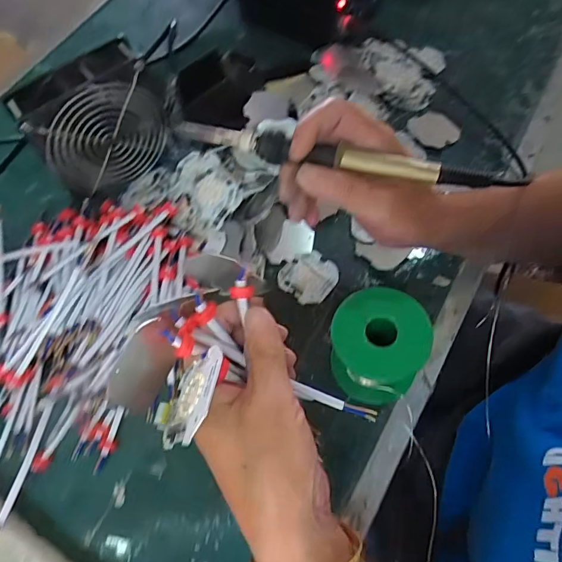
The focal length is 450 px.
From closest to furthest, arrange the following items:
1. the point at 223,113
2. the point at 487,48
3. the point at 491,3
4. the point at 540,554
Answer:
the point at 540,554 → the point at 223,113 → the point at 487,48 → the point at 491,3

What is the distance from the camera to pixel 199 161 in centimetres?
41.7

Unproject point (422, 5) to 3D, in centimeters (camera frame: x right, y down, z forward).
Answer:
(18.5, -36.1, 58.3)

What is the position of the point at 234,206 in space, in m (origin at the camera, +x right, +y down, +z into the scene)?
(-0.042, -0.067, 0.403)

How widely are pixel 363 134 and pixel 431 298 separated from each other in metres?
0.182

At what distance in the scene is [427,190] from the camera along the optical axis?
0.934 feet

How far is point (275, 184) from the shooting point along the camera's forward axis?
16.31 inches

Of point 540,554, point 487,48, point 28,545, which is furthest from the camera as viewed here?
point 487,48

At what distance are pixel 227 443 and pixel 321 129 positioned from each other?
0.611 ft

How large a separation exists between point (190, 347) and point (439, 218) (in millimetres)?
191

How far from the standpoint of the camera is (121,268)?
0.391 metres

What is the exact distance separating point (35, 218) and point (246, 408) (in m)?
0.355

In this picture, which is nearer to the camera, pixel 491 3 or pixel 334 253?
pixel 334 253

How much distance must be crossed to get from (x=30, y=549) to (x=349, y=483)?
8.99 inches

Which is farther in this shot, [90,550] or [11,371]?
[11,371]

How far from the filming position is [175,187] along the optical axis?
427mm

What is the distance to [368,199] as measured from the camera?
0.281 m

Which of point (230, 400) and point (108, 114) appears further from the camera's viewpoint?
point (108, 114)

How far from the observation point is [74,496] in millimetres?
338

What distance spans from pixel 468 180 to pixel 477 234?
81mm

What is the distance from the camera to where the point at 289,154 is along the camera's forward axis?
0.923 feet

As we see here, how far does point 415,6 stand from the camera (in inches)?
22.95

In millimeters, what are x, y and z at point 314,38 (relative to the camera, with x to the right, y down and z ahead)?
(39, -280, 515)
